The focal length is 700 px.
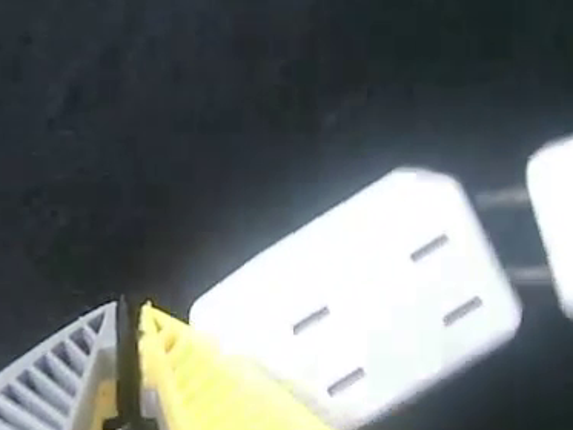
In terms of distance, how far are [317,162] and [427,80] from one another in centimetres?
2.6

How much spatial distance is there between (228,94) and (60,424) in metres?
0.064

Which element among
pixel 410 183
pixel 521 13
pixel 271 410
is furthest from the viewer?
pixel 521 13

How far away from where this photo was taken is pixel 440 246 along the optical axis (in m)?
0.120

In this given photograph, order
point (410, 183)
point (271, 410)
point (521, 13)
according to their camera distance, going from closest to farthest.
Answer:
1. point (271, 410)
2. point (410, 183)
3. point (521, 13)

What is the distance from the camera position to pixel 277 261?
0.116 m

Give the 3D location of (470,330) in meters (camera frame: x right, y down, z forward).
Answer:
(0.031, 0.019, 0.121)

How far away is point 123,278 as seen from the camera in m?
0.123

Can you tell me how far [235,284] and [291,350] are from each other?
14mm

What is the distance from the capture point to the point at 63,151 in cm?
11.9

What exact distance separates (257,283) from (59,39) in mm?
54

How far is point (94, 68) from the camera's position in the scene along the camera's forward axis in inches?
4.69

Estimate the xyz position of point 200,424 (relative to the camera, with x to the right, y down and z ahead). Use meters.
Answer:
(-0.012, 0.029, 0.096)

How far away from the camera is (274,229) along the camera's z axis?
0.130 m

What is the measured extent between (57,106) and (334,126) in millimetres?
50

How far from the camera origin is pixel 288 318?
4.57 inches

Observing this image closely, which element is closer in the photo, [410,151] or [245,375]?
[245,375]

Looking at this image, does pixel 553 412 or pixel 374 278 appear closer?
pixel 374 278

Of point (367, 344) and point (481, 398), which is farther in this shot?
point (481, 398)

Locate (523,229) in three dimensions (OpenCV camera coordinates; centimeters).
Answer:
(4.6, 0.3, 14.3)

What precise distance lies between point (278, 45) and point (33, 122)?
0.046m

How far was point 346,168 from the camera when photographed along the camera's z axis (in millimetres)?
133

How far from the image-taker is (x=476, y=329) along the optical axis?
0.122 metres
